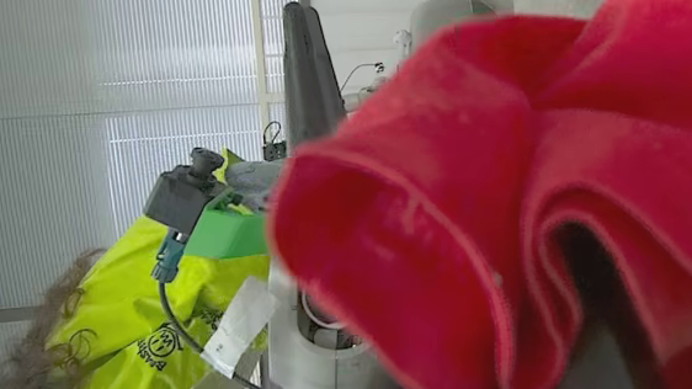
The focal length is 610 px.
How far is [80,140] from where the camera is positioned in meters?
2.912

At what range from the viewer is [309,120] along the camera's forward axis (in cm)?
33.5

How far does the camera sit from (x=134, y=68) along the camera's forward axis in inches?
109.92

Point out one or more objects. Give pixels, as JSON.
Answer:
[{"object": "yellow-green vest", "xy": [115, 355]}]

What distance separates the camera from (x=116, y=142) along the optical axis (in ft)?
9.473

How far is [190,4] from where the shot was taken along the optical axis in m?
2.722
